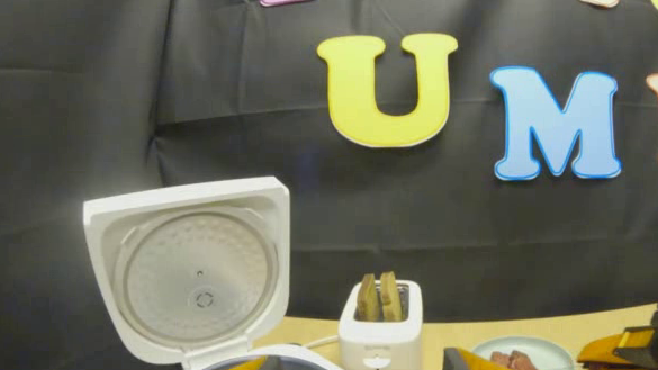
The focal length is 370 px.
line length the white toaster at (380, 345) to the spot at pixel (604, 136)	79 cm.
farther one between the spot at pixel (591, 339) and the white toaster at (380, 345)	The spot at pixel (591, 339).
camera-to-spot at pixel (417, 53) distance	84 cm.
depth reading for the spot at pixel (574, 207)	76 cm.
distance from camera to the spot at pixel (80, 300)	73 cm.
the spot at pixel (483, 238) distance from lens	84 cm.
